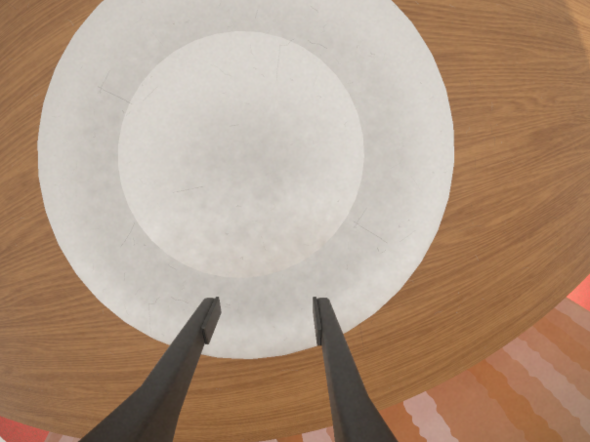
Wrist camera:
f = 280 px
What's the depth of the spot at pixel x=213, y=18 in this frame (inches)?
4.8 inches
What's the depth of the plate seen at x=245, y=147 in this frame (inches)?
5.9 inches
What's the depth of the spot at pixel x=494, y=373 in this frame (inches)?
15.8 inches
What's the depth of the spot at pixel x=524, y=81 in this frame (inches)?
6.3 inches
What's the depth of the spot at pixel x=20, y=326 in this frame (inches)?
6.6 inches
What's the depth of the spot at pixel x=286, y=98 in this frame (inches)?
5.7 inches
